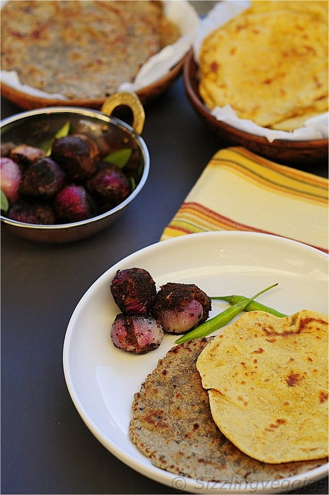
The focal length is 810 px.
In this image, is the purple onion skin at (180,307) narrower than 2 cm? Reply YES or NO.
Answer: NO
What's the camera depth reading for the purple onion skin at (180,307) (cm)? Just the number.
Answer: 50.9
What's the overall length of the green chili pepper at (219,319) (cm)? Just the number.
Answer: 7.5
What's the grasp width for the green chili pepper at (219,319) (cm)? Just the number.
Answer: 0.8
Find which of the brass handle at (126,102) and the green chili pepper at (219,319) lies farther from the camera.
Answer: brass handle
